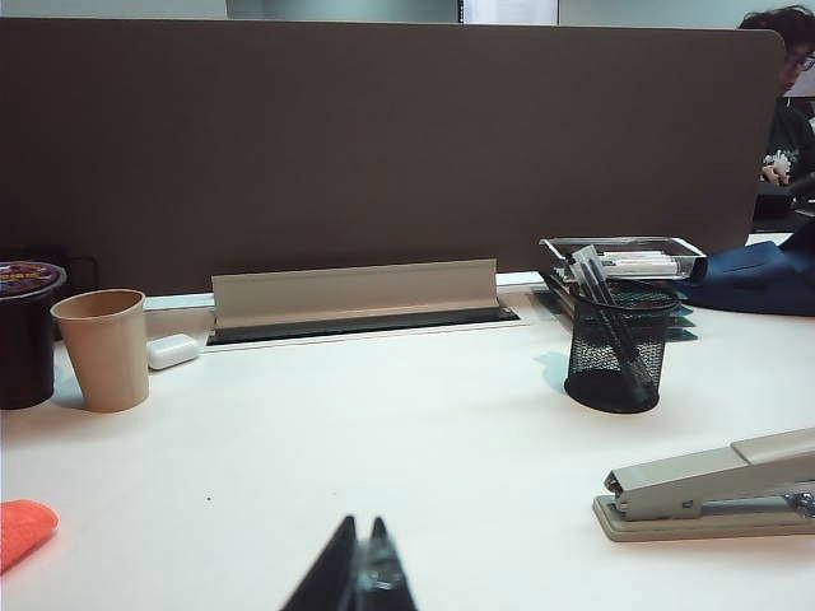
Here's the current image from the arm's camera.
Determine if the end effector, advanced 20 in along its pointing direction, would still be short of the stapler at x=745, y=489.

No.

does the tool need to go right to center on the stapler at x=745, y=489

Yes.

